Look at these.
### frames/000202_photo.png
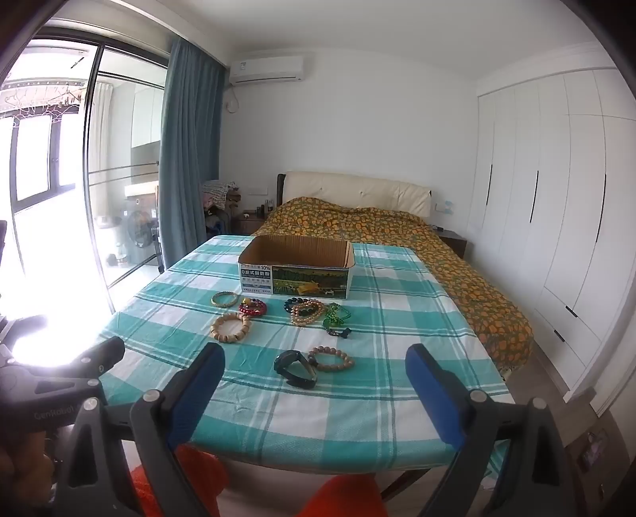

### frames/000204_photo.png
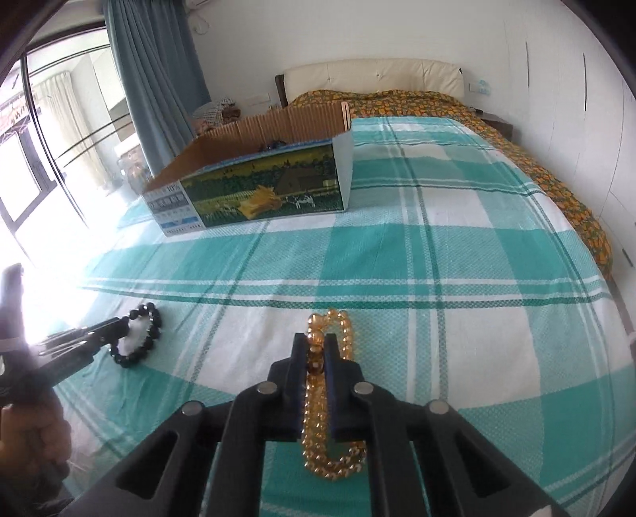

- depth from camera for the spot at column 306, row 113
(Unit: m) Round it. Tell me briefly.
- That's 0.3 meters.
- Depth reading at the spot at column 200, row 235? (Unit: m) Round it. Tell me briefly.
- Looks like 0.3 meters.
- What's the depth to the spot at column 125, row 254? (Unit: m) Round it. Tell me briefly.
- That's 0.3 meters.
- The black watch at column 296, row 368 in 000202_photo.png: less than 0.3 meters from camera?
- no
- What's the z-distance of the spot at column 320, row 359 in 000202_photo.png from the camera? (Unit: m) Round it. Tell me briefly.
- Estimated at 0.4 meters.
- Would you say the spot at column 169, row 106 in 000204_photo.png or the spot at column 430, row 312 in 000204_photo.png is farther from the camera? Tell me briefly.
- The farther one is the spot at column 169, row 106 in 000204_photo.png.
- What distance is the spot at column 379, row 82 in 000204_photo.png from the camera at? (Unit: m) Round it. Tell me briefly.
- 1.6 meters or so.
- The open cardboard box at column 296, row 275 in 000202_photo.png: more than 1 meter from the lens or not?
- no
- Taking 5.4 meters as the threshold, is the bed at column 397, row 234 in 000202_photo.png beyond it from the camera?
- no
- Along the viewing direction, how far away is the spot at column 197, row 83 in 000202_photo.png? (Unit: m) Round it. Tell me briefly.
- Somewhere near 1.6 meters.
